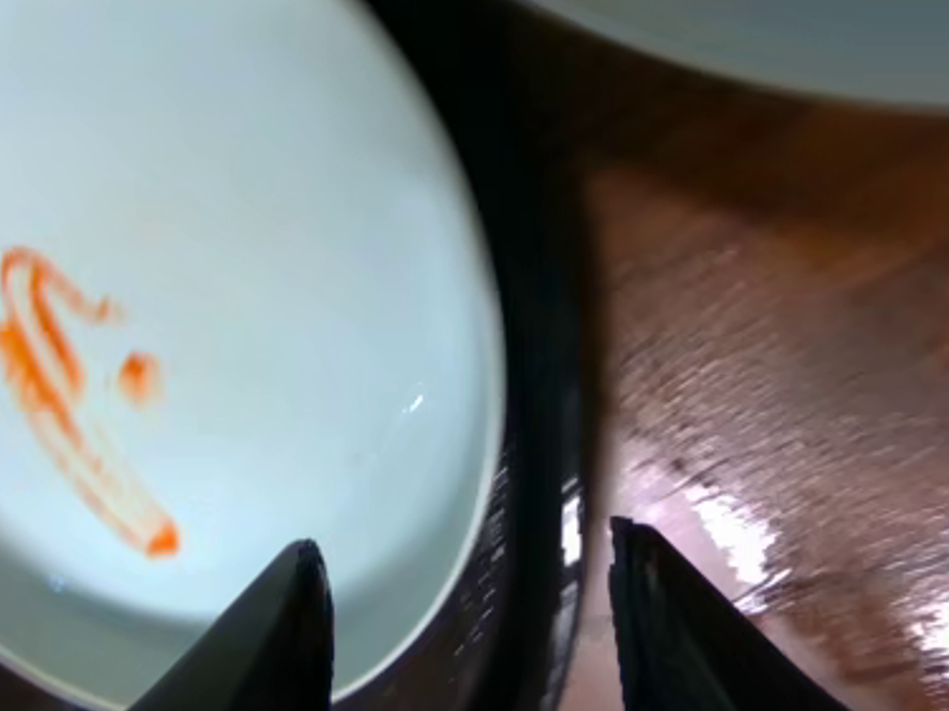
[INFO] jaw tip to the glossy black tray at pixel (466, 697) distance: 3.9in.
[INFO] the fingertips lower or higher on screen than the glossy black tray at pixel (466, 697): Higher.
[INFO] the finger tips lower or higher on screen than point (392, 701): Higher.
